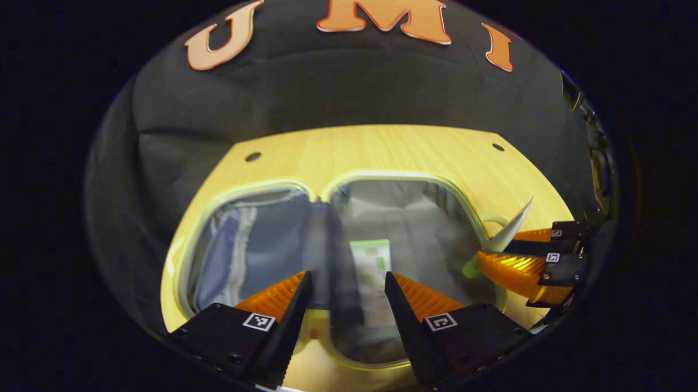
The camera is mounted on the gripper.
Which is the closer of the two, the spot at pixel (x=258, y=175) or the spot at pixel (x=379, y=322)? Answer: the spot at pixel (x=379, y=322)
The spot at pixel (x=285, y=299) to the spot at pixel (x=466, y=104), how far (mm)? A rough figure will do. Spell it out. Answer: seven hundred seventy millimetres
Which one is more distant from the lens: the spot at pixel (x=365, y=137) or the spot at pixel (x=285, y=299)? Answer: the spot at pixel (x=365, y=137)
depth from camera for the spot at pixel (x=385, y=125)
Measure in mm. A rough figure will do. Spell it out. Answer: five hundred ninety-four millimetres
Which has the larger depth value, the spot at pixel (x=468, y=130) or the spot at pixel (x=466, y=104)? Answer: the spot at pixel (x=468, y=130)
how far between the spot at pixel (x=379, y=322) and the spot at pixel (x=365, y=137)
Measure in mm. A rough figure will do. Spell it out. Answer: five hundred forty-four millimetres
